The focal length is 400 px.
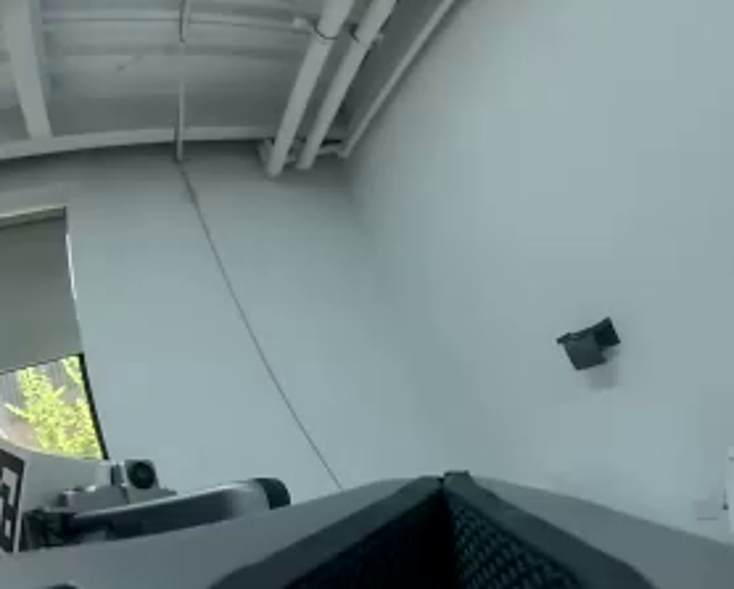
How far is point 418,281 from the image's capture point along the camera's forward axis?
6.545 ft

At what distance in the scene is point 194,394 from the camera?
1676 mm

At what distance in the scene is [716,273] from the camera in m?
0.82

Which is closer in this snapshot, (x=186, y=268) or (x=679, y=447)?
(x=679, y=447)

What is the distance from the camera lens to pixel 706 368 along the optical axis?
0.89 meters

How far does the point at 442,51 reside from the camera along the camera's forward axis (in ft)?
5.07

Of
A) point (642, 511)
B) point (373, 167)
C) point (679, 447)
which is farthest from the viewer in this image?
point (373, 167)

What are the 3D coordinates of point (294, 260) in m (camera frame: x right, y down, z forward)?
(-0.379, -0.176, 2.088)

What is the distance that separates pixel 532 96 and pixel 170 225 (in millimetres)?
1714

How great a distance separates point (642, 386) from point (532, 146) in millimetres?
916

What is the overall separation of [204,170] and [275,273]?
27.48 inches

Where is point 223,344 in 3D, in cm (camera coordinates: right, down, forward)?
(-65.4, 22.7, 180.4)

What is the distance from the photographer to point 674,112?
2.731ft

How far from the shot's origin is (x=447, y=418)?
2.00 m

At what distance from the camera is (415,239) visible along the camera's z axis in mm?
1942

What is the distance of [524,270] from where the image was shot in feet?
4.65

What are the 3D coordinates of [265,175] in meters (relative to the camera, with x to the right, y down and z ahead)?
(-0.583, -0.661, 2.208)

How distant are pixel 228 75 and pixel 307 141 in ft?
1.75

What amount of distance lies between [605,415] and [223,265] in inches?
70.41

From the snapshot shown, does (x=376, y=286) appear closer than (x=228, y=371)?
No

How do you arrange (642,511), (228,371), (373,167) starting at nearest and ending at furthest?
(642,511) < (228,371) < (373,167)

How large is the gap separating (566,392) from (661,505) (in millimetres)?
544
